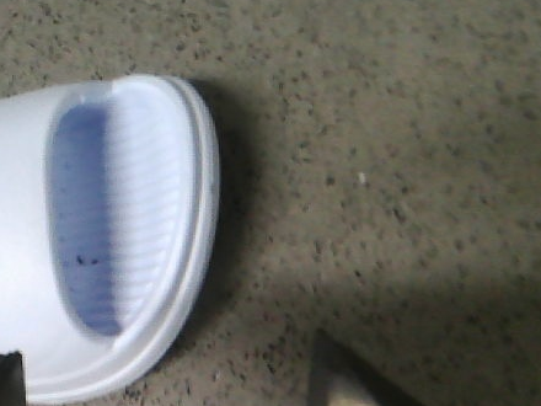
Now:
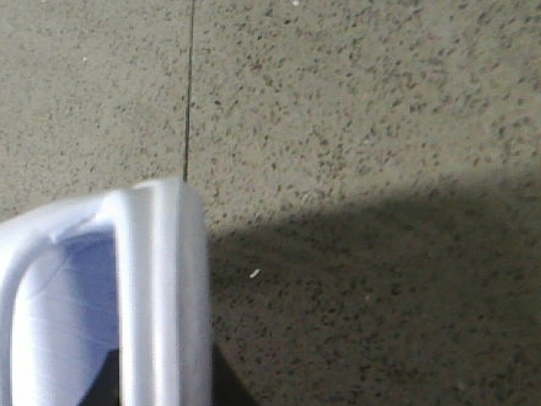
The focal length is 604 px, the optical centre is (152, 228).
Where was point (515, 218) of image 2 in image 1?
[291, 177]
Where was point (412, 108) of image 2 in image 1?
[196, 55]
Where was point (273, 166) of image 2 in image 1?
hidden
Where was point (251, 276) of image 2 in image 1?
hidden
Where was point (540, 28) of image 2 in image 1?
out of view
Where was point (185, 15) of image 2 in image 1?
out of view
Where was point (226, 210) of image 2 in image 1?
hidden
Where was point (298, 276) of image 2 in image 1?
hidden
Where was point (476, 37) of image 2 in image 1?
out of view
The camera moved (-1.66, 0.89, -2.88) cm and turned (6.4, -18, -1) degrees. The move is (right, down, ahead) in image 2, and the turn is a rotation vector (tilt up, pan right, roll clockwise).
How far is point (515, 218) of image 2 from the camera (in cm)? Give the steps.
Same point in image 1: (291, 177)
Lens distortion: small
Corrected for the turn = (291, 177) rotated by (-6.4, 18, 1) degrees = (514, 247)
Disparity in y = 247 - 218 = 29 px
Pixels from centre = 247 - 228 = 19 px
Depth = (focal length · move down - pixels from centre · move ahead) / disparity = (604 · 0.89 - 19 · (-2.88)) / 29 = (537.56 - (-54.72)) / 29 = 592.28 / 29 = 20.4 cm
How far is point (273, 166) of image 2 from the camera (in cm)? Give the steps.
Same point in image 1: hidden, so can't triangulate
Estimated depth ≈ 26.8 cm
